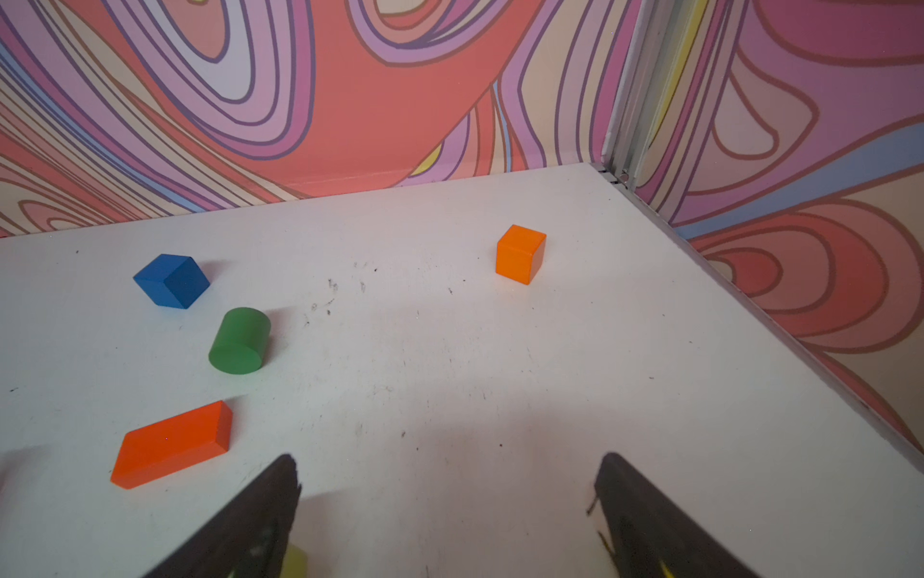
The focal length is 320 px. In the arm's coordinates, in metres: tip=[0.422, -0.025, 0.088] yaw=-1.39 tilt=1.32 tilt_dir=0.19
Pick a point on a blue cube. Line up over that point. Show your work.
Blue cube: pixel (172, 280)
Going straight down, the gripper lands at: (454, 550)
Gap right in the picture ≈ -0.221 m
Gap up in the picture ≈ 0.158 m
Picture right, in the arm's axes = (cos(yaw), sin(yaw)) = (cos(-1.39), sin(-1.39)) = (0.180, -0.984)
Picture up, in the arm's axes = (-sin(yaw), cos(yaw)) = (0.984, 0.180)
Move = gap right × picture right + gap up × picture up = -0.221 × (0.180, -0.984) + 0.158 × (0.984, 0.180) = (0.116, 0.246) m
New position = tip + move = (0.422, -0.025) + (0.116, 0.246) = (0.538, 0.221) m
Length of the move = √(0.116² + 0.246²) = 0.272 m
Lined up before the move (within 0.02 m)? 0.272 ≥ 0.02, so no
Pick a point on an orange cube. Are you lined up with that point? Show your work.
Orange cube: pixel (519, 252)
Going straight down, the gripper lands at: (454, 550)
Gap right in the picture ≈ 0.053 m
Gap up in the picture ≈ 0.167 m
Picture right, in the arm's axes = (cos(yaw), sin(yaw)) = (cos(-1.39), sin(-1.39)) = (0.180, -0.984)
Picture up, in the arm's axes = (-sin(yaw), cos(yaw)) = (0.984, 0.180)
Move = gap right × picture right + gap up × picture up = 0.053 × (0.180, -0.984) + 0.167 × (0.984, 0.180) = (0.174, -0.022) m
New position = tip + move = (0.422, -0.025) + (0.174, -0.022) = (0.596, -0.047) m
Length of the move = √(0.174² + (-0.022)²) = 0.175 m
Lined up (within 0.02 m)? 0.175 ≥ 0.02, so no
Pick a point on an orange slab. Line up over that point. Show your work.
Orange slab: pixel (172, 442)
Going straight down, the gripper lands at: (454, 550)
Gap right in the picture ≈ -0.155 m
Gap up in the picture ≈ 0.044 m
Picture right, in the arm's axes = (cos(yaw), sin(yaw)) = (cos(-1.39), sin(-1.39)) = (0.180, -0.984)
Picture up, in the arm's axes = (-sin(yaw), cos(yaw)) = (0.984, 0.180)
Move = gap right × picture right + gap up × picture up = -0.155 × (0.180, -0.984) + 0.044 × (0.984, 0.180) = (0.015, 0.160) m
New position = tip + move = (0.422, -0.025) + (0.015, 0.160) = (0.437, 0.135) m
Length of the move = √(0.015² + 0.160²) = 0.161 m
Lined up before the move (within 0.02 m)? 0.161 ≥ 0.02, so no
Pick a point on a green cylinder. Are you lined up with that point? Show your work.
Green cylinder: pixel (240, 339)
Going straight down, the gripper lands at: (454, 550)
Gap right in the picture ≈ -0.136 m
Gap up in the picture ≈ 0.098 m
Picture right, in the arm's axes = (cos(yaw), sin(yaw)) = (cos(-1.39), sin(-1.39)) = (0.180, -0.984)
Picture up, in the arm's axes = (-sin(yaw), cos(yaw)) = (0.984, 0.180)
Move = gap right × picture right + gap up × picture up = -0.136 × (0.180, -0.984) + 0.098 × (0.984, 0.180) = (0.072, 0.151) m
New position = tip + move = (0.422, -0.025) + (0.072, 0.151) = (0.494, 0.126) m
Length of the move = √(0.072² + 0.151²) = 0.167 m
Lined up (within 0.02 m)? 0.167 ≥ 0.02, so no
